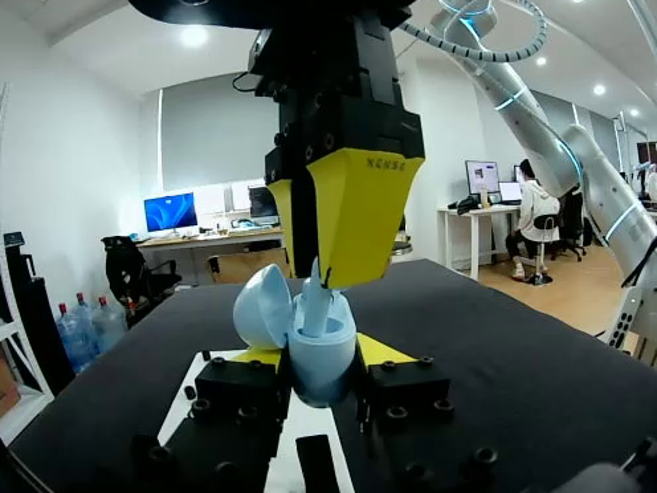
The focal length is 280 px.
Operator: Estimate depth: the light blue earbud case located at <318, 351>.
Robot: Looks like 8.3 cm.
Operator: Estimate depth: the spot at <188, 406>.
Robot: Looks like 22.0 cm.
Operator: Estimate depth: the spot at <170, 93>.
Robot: Looks like 248.6 cm.
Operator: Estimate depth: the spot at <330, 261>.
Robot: Looks like 7.3 cm.
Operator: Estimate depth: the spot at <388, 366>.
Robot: Looks like 8.0 cm.
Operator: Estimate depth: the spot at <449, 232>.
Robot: Looks like 267.8 cm.
